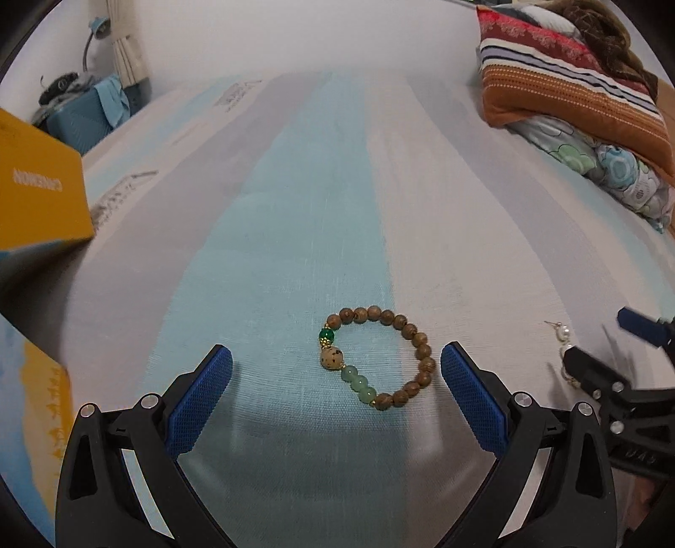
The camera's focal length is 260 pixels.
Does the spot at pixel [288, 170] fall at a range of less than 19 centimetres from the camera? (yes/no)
no
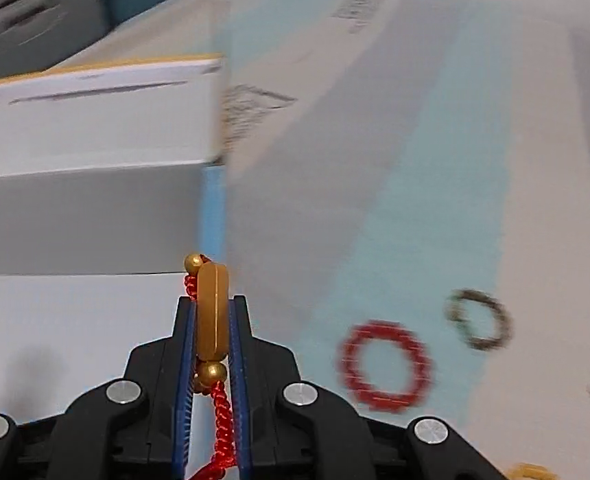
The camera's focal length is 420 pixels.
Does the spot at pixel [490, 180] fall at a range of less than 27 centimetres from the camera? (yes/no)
no
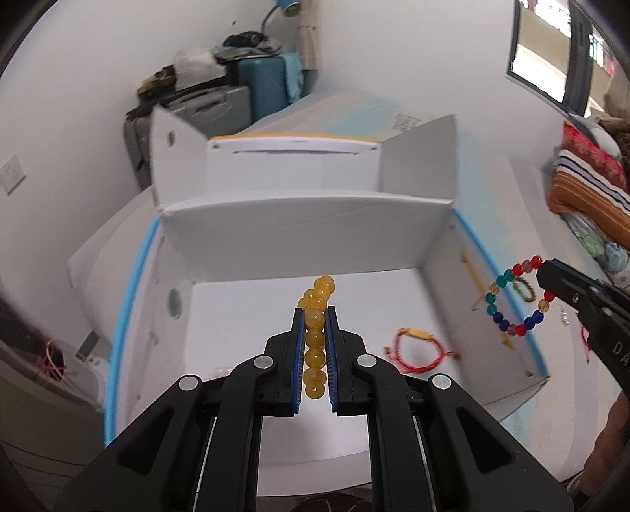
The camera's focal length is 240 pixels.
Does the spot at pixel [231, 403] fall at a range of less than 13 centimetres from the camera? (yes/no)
yes
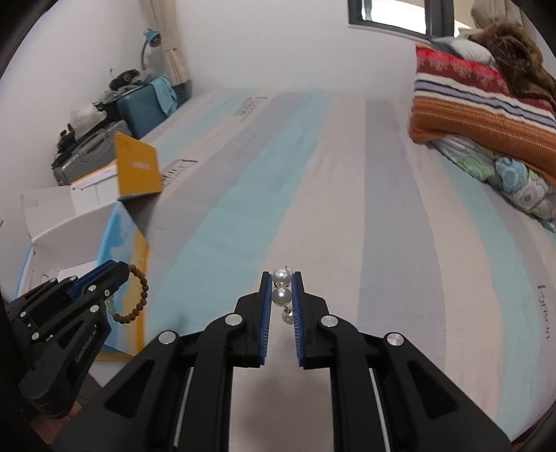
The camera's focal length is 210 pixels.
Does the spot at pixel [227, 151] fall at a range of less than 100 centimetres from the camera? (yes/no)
yes
